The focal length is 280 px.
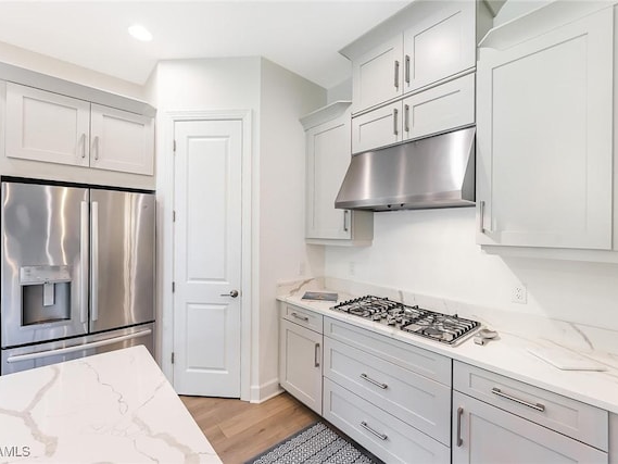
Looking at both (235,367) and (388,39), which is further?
(235,367)

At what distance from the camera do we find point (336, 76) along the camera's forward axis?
267cm

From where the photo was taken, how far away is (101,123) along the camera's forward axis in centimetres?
225

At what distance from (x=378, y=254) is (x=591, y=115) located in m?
1.53

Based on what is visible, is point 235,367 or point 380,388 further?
point 235,367

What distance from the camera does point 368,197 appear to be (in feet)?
6.53

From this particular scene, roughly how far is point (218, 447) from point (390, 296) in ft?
5.34

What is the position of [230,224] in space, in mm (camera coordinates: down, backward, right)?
(-65, -2399, -667)

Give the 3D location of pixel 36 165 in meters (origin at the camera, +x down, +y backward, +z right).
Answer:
(-0.48, -1.99, -1.96)

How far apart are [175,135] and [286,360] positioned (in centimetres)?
214

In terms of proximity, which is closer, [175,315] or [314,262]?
[175,315]

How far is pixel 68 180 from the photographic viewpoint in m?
2.15

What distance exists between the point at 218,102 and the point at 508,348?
2.63 m

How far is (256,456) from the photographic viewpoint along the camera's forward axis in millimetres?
1819

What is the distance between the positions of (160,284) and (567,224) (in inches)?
107

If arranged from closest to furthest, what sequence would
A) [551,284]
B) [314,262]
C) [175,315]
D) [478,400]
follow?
1. [478,400]
2. [551,284]
3. [175,315]
4. [314,262]

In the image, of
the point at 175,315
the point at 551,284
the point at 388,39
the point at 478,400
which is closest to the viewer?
the point at 478,400

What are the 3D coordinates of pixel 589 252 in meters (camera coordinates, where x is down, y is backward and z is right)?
(0.09, -1.26, 1.21)

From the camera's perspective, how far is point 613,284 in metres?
1.42

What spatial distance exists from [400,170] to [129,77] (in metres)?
2.65

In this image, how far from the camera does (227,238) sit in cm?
240

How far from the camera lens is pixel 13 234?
174cm

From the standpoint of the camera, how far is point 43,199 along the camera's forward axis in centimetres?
182
